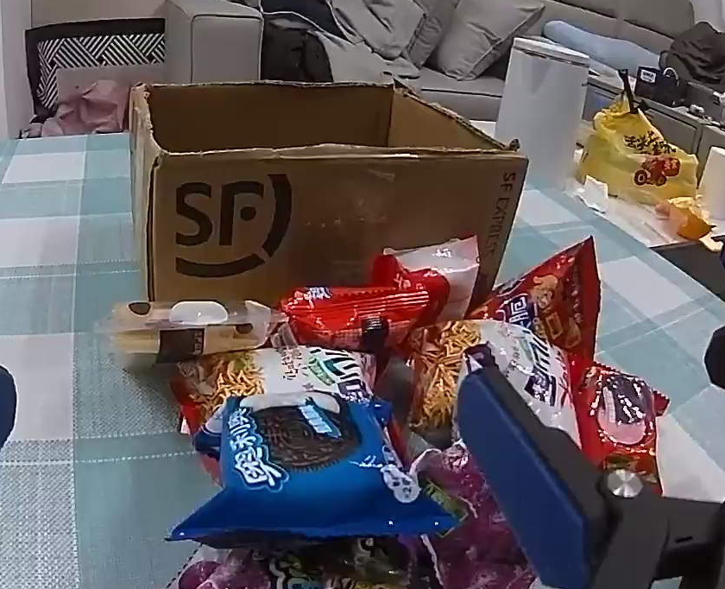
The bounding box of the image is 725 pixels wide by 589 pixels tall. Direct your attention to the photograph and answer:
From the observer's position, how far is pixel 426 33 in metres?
1.993

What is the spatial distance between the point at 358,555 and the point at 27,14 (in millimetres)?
2594

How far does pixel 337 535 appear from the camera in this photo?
0.131 meters

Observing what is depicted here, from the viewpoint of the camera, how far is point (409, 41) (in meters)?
1.904

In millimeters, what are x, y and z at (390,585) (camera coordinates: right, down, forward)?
(13, 87, 143)

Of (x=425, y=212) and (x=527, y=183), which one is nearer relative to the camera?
(x=425, y=212)

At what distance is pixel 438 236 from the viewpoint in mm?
336

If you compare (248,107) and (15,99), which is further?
(15,99)

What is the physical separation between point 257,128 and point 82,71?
2.200 metres

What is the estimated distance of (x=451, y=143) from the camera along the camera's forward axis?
40.1 cm

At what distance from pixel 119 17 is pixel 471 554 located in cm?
269.4

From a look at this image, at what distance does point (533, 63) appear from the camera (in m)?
0.899

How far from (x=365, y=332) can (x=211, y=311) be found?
0.080m

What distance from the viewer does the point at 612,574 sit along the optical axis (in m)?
0.060

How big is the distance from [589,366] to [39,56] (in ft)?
8.302

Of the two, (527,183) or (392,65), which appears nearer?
(527,183)

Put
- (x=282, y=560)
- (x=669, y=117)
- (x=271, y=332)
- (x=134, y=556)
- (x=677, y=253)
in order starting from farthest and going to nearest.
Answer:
(x=669, y=117) → (x=677, y=253) → (x=271, y=332) → (x=134, y=556) → (x=282, y=560)

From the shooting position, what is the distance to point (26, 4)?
176.3 cm

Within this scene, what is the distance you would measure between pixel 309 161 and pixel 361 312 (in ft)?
0.271

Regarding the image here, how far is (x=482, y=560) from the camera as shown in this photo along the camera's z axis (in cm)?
17.8

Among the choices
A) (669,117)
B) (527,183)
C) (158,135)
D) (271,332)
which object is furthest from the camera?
(669,117)

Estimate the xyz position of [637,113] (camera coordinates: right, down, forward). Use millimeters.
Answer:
(667, -380, 1078)

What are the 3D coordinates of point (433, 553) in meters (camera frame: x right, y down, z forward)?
(0.029, 0.089, 0.169)
